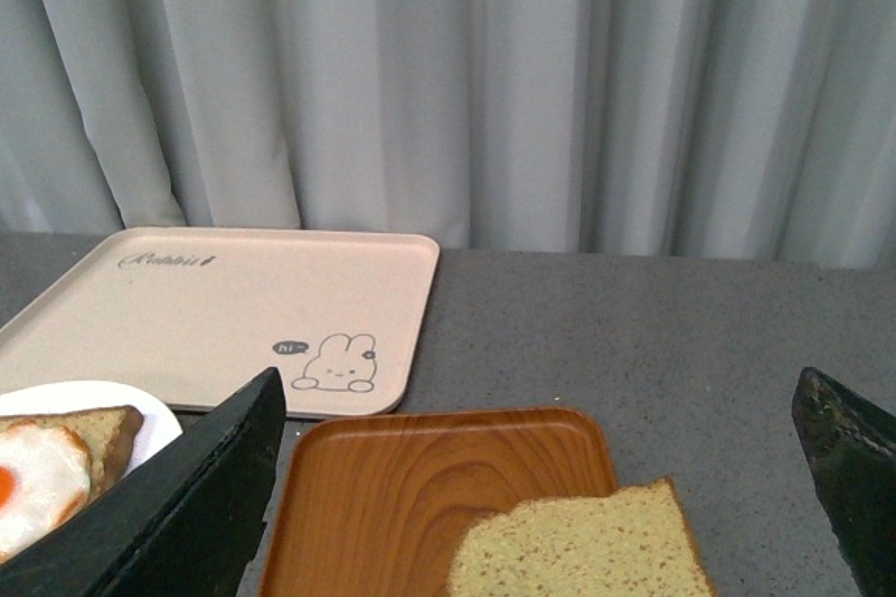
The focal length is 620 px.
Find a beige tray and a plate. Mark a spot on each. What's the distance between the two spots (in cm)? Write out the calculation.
Beige tray: pixel (173, 313), depth ≈ 59.0 cm
Plate: pixel (65, 395), depth ≈ 45.1 cm
Offset across the image ≈ 4.7 cm
Depth offset = 59.0 − 45.1 = 13.9 cm
Straight-line distance = √(offset across the image² + depth offset²) = √(4.7² + 13.9²) = 14.7 cm
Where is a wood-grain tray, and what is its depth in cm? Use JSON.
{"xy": [384, 496], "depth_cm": 41.2}
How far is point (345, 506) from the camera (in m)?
0.406
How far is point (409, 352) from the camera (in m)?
0.530
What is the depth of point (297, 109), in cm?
62.3
